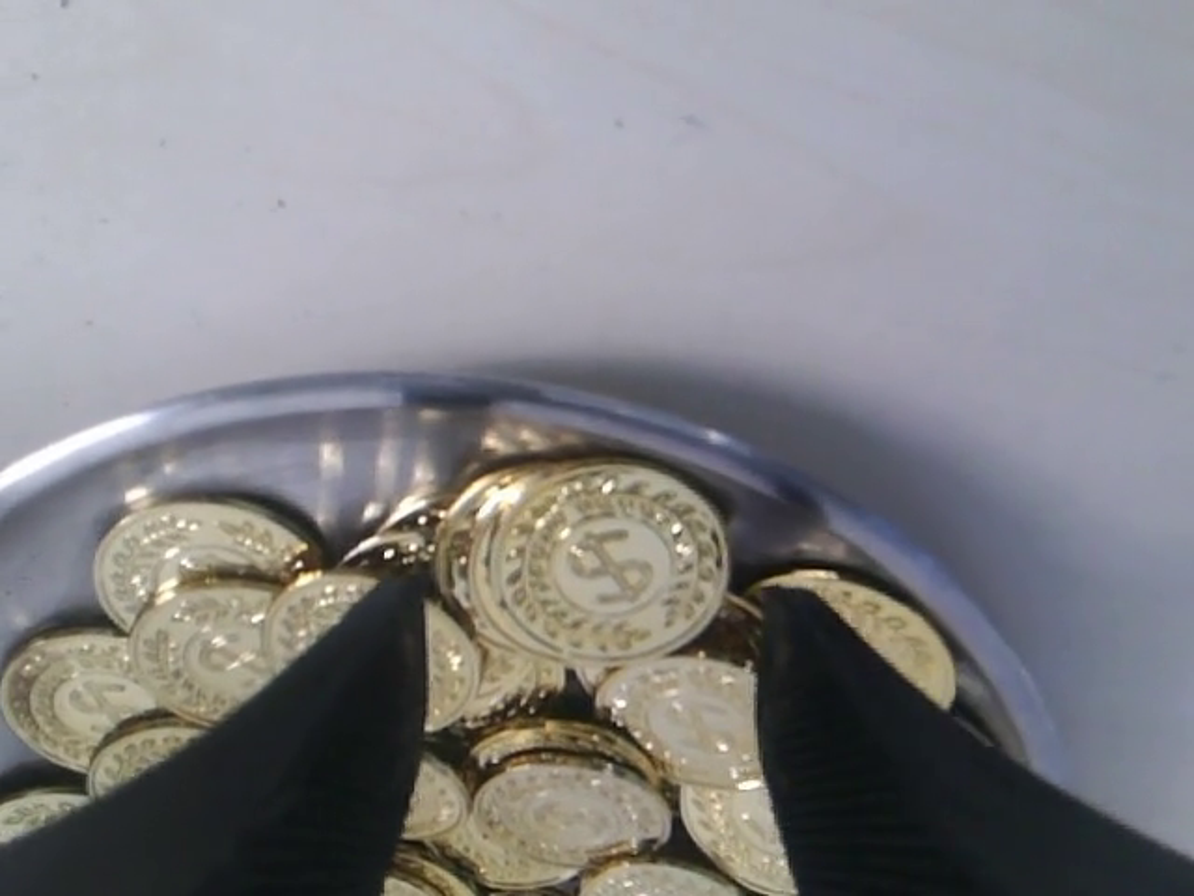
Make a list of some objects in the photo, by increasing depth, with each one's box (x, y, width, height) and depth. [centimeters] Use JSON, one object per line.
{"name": "gold coin", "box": [468, 461, 261, 205], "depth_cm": 12.6}
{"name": "round metal bowl", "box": [0, 373, 1065, 409], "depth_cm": 12.8}
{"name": "gold coin", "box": [341, 530, 92, 41], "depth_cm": 13.4}
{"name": "gold coin", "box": [93, 500, 228, 131], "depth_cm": 13.4}
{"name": "gold coin", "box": [263, 569, 218, 163], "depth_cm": 13.6}
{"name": "gold coin", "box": [595, 657, 166, 131], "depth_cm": 14.2}
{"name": "gold coin", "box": [129, 581, 149, 143], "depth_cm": 14.4}
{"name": "gold coin", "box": [461, 644, 104, 84], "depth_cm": 14.5}
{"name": "gold coin", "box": [468, 719, 196, 69], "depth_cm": 14.8}
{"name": "gold coin", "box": [0, 629, 157, 142], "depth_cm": 15.0}
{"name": "gold coin", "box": [679, 788, 118, 108], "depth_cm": 15.5}
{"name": "gold coin", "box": [474, 754, 198, 114], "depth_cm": 15.6}
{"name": "gold coin", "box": [437, 816, 139, 74], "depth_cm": 17.1}

